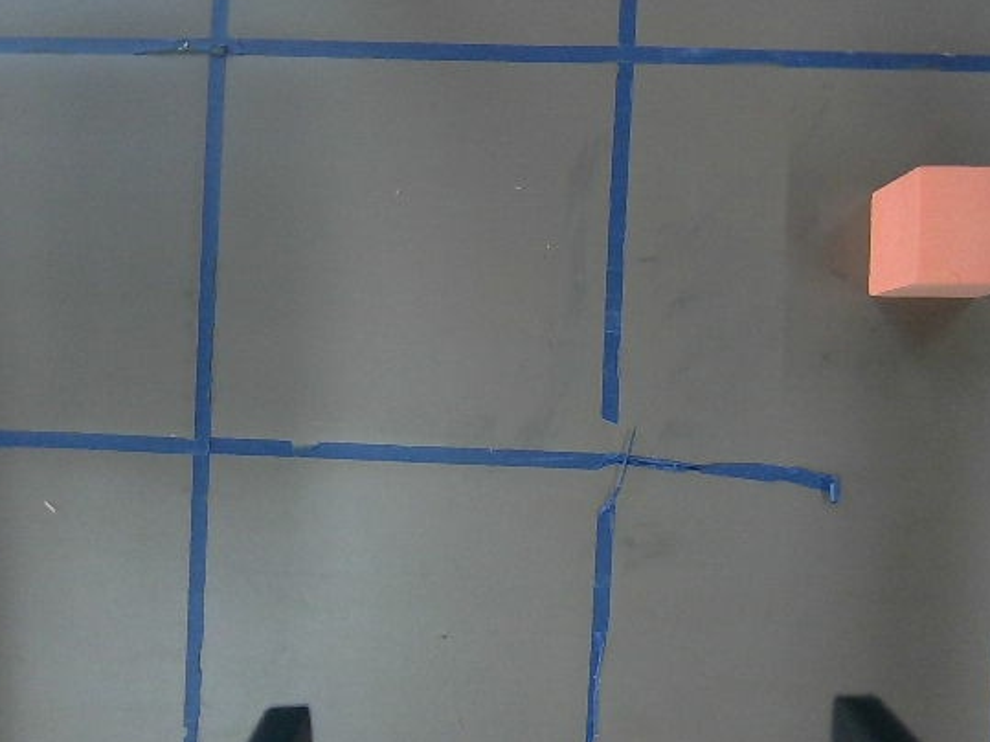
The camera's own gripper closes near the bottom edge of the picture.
how far from the orange block are the gripper tips right now
Report lengths in millimeters.

382

